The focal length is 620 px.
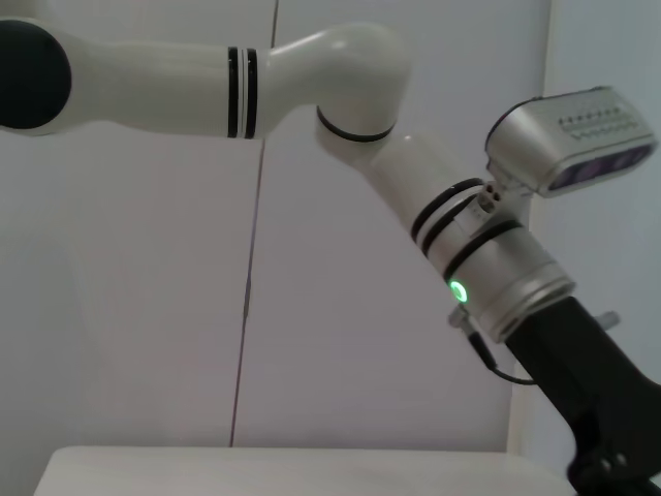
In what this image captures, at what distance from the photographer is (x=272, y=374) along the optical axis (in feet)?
2.396

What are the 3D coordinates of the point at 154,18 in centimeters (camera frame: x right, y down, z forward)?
(-20.0, -25.3, 68.8)

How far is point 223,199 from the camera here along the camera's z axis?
0.704 meters

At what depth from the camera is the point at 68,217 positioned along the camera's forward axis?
0.665m

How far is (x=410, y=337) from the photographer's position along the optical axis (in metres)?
0.793

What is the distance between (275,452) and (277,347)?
0.380 feet

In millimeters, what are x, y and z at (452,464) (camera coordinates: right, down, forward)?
(134, 249, 731)

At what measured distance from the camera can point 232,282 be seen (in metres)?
0.708

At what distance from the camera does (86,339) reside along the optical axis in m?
0.668

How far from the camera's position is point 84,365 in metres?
0.667

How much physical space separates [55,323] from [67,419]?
10.1 centimetres

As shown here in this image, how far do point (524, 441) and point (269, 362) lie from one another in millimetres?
350

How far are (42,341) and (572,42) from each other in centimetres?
72.7

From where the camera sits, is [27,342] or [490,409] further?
[490,409]

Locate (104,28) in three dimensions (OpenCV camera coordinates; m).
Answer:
(-0.250, -0.238, 0.678)

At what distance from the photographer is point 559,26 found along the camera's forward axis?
84.0cm

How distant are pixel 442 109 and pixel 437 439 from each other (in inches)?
16.69

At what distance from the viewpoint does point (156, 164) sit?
68.5 cm

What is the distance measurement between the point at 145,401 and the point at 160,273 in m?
0.140
